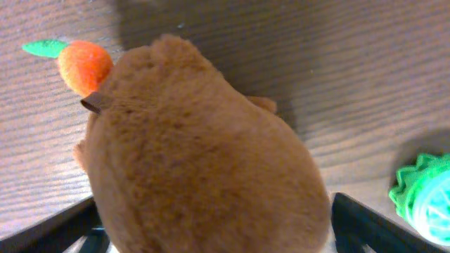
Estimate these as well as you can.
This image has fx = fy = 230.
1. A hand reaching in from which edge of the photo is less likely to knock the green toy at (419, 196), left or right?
left
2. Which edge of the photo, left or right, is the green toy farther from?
left
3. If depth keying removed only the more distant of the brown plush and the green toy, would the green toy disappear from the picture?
yes
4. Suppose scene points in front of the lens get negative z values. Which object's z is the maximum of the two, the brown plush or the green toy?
the brown plush
